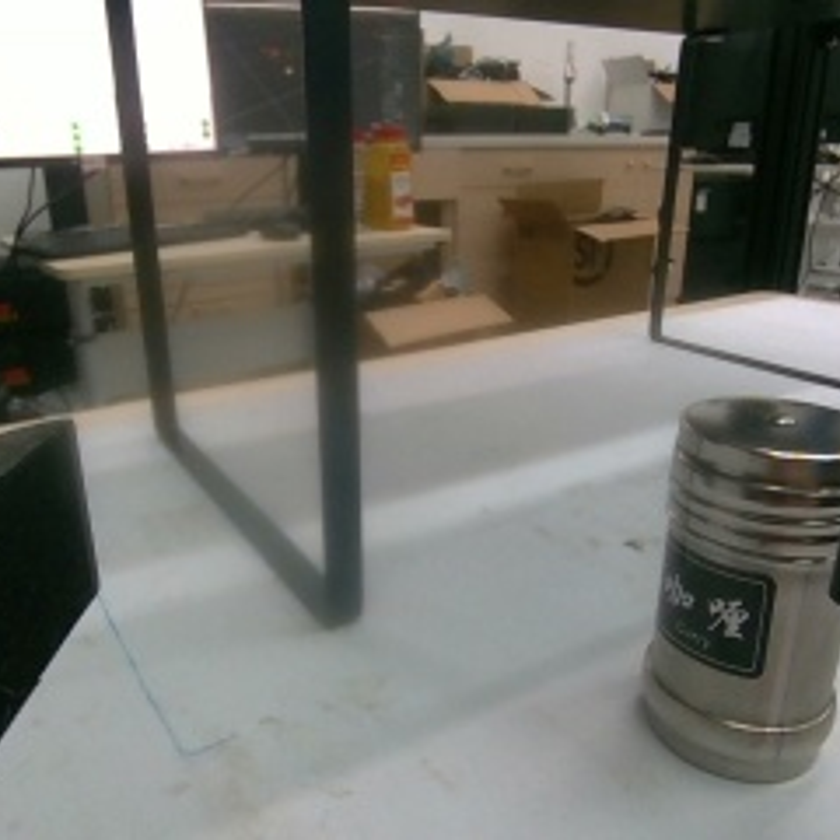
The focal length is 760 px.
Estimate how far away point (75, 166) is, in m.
1.51
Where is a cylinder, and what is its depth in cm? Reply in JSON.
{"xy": [747, 642], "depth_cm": 16.0}
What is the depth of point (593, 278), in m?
2.81
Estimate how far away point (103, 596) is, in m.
0.25
